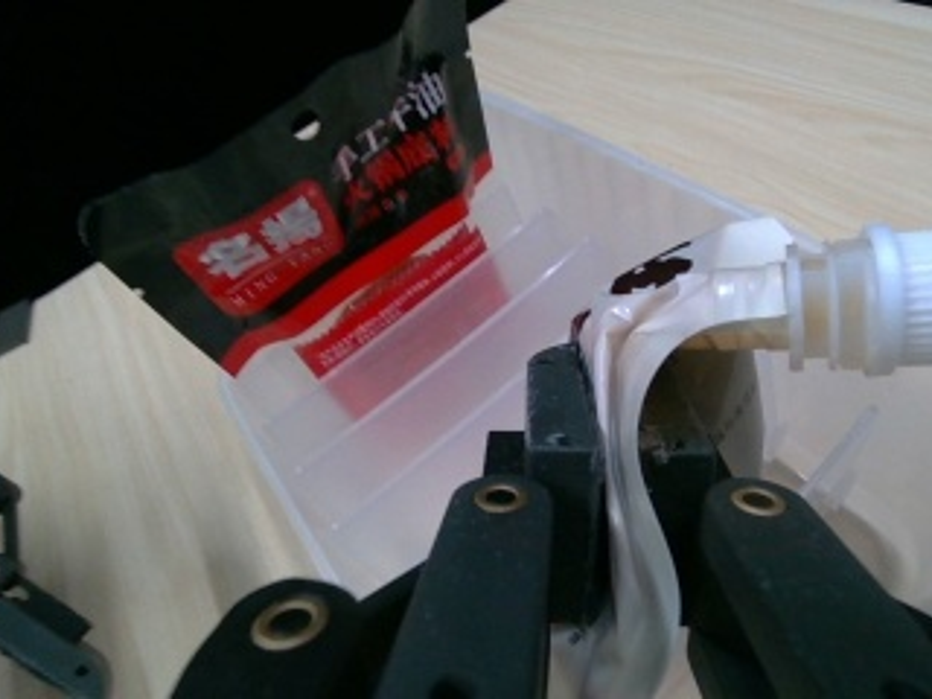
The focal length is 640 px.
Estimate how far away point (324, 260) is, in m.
0.192
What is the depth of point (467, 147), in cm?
20.7
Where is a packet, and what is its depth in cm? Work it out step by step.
Position in the image: (283, 243)
Opposite edges: (165, 315), (481, 117)
Apparent size = sqrt((481 - 165)^2 + (315 - 117)^2) = 373 px
Physical size: about 11.2 cm
Depth = focal length * physical size / apparent size = 640 * 11.2 / 373 = 19.2 cm
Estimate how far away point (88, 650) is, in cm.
17.1
